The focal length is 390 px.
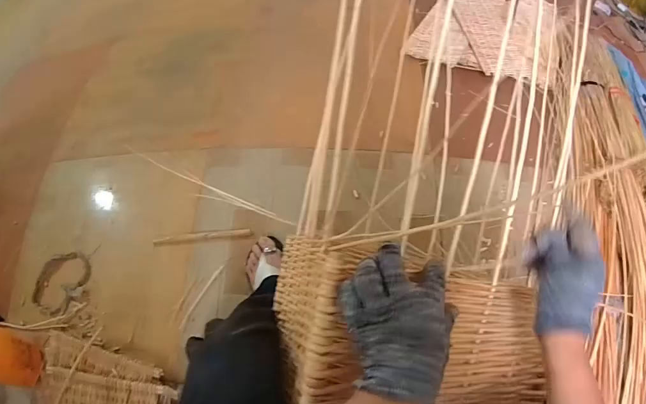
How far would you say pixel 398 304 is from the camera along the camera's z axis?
296mm

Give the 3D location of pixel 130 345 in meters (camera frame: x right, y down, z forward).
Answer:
(-0.435, 0.293, 0.750)

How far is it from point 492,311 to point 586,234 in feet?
0.435

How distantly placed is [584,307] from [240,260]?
710 millimetres

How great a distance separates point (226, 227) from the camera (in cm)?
90.9

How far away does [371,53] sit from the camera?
676mm

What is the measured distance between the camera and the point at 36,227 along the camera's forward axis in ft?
2.812

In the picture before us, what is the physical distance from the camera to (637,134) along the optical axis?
95.1 cm

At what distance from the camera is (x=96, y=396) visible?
0.640 meters

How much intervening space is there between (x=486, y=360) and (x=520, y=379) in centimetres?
6.7

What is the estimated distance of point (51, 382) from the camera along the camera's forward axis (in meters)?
0.638

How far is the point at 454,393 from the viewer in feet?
1.205

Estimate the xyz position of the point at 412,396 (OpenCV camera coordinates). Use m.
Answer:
(0.066, 0.146, 0.265)

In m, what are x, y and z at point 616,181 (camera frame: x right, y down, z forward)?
(0.770, -0.089, 0.836)

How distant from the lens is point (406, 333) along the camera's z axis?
0.281m
